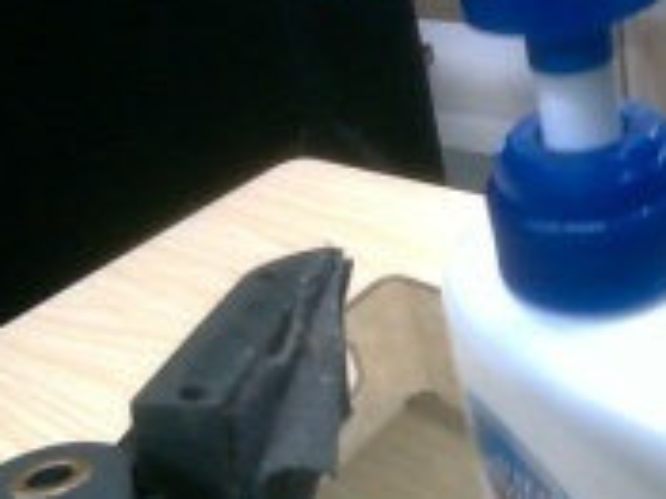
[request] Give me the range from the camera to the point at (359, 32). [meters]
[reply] 1.549 m
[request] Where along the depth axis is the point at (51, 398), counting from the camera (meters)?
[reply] 0.538 m
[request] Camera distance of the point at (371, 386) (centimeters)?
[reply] 41.6 cm
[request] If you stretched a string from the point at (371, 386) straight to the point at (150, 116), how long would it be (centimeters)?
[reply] 117.2 cm
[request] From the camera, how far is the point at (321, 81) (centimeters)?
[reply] 160.9 cm
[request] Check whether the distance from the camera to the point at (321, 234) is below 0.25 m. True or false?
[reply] False
